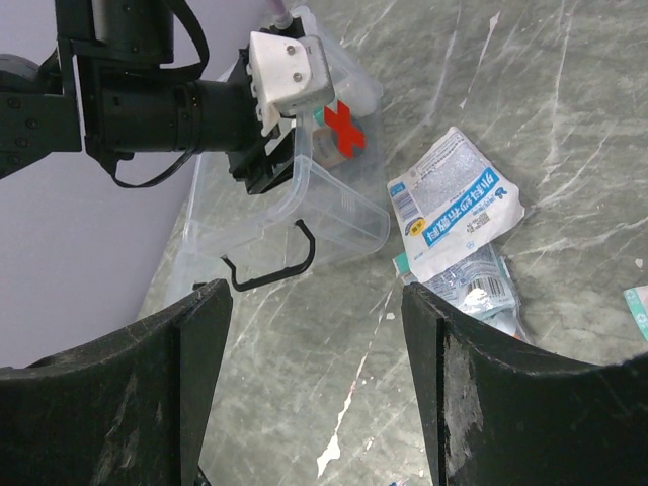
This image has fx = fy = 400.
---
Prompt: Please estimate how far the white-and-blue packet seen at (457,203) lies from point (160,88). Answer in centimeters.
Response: 23.5 centimetres

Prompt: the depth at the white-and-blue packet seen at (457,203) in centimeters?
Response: 30.6 centimetres

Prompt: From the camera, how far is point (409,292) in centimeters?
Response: 13.1 centimetres

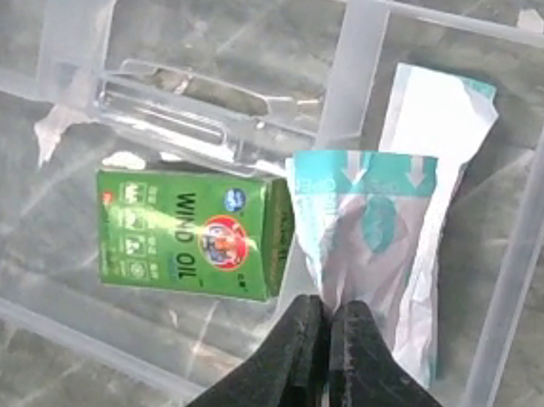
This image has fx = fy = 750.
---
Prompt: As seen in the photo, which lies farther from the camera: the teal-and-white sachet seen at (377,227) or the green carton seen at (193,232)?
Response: the green carton

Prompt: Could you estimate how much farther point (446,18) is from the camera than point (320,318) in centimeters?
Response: 6.6 centimetres

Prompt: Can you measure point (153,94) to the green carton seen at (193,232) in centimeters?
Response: 5.3 centimetres

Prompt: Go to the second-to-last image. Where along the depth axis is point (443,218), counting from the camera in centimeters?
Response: 31.0 centimetres

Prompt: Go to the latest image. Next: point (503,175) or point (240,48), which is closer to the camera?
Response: point (503,175)

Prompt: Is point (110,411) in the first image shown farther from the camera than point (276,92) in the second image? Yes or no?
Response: no

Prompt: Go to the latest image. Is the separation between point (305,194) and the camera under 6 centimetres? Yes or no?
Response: no

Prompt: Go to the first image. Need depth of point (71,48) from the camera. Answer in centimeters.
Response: 24.6 centimetres

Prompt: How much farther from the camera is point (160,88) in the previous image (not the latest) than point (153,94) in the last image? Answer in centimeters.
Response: 4.4 centimetres

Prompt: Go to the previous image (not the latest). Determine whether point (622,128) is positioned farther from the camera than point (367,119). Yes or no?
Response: no

